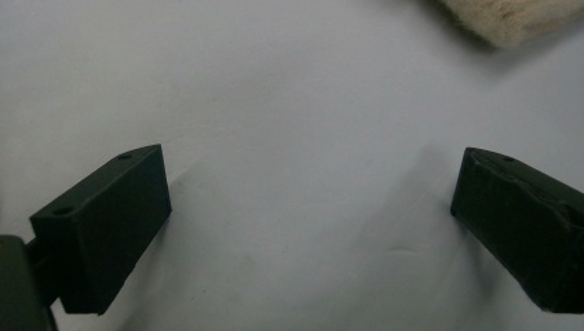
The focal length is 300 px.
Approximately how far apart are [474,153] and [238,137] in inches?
2.93

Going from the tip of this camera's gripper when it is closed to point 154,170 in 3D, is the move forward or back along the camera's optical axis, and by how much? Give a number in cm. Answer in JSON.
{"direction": "back", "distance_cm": 2.8}

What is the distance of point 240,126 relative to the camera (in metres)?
0.110

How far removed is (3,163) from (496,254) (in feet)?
0.506

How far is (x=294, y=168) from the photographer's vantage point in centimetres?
10.4

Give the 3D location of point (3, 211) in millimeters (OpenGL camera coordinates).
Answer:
(-93, -15, -95)

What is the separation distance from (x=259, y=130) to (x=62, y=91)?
0.259 feet

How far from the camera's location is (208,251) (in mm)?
92

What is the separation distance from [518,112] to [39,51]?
0.196m

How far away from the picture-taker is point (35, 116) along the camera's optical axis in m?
0.110

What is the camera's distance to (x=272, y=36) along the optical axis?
5.11 inches

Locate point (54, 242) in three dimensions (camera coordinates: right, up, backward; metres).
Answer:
(-0.044, -0.014, -0.055)

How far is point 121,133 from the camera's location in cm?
10.8

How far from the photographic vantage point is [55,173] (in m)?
0.101

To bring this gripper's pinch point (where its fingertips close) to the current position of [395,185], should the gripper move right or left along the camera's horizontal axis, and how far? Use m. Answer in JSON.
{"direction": "right", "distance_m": 0.031}

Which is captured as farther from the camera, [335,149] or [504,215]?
[335,149]

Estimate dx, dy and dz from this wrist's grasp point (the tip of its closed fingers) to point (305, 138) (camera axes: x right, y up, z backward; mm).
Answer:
(0, 5, -1)

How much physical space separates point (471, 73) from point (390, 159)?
57 millimetres

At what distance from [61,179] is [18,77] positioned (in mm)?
52

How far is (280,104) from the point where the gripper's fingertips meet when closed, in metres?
0.022

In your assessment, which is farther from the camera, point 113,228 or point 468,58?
point 468,58

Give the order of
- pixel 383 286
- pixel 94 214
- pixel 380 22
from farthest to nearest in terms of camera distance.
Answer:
pixel 380 22, pixel 383 286, pixel 94 214

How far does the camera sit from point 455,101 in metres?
0.118

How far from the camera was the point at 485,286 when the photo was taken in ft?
0.294

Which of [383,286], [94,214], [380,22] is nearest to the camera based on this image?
[94,214]

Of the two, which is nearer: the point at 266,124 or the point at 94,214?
the point at 94,214

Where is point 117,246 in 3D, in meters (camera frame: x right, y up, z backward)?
(-0.039, -0.018, -0.066)
